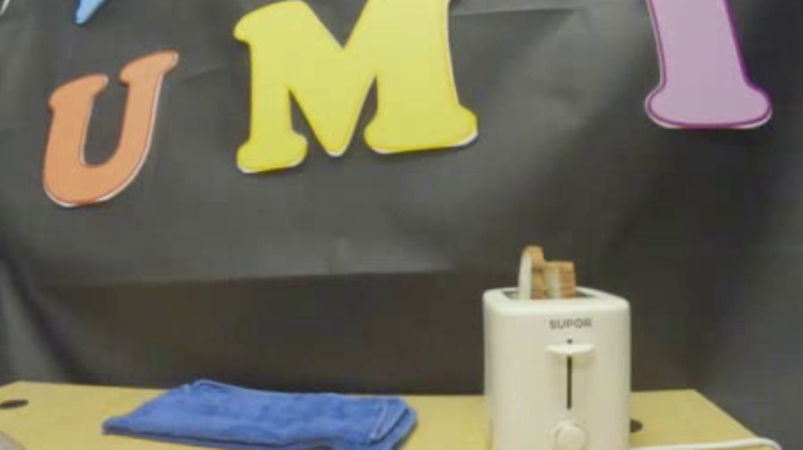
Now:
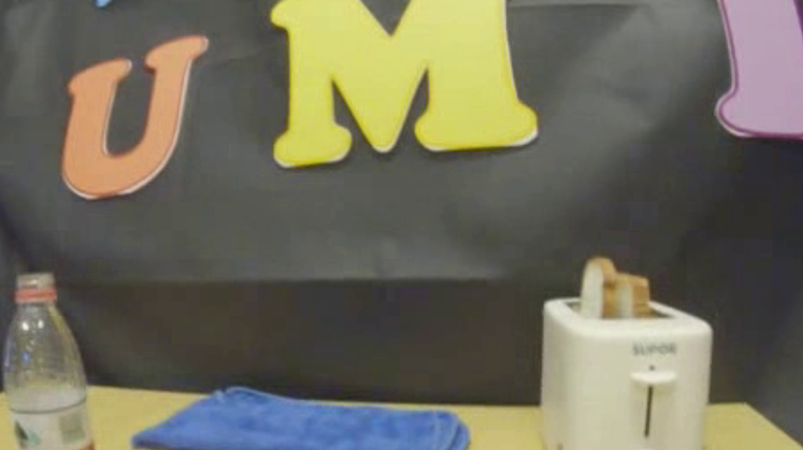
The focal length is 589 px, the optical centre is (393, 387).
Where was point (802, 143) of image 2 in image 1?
[733, 133]
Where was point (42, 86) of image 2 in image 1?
[24, 100]
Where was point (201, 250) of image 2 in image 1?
[170, 253]
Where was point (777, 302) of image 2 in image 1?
[716, 288]
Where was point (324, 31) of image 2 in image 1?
[282, 44]
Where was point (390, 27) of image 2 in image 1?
[342, 39]
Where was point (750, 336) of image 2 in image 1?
[690, 322]
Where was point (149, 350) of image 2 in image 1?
[122, 348]
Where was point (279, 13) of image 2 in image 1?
[242, 28]
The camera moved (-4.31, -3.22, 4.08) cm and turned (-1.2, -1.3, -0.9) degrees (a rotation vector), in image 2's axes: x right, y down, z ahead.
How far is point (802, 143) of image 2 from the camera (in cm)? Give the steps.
Same point in image 1: (733, 133)
Lens distortion: too large to triangulate
Depth by eye ≈ 50.5 cm
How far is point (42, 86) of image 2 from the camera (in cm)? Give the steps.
Same point in image 1: (24, 100)
Lens distortion: too large to triangulate
Depth by eye ≈ 98.8 cm
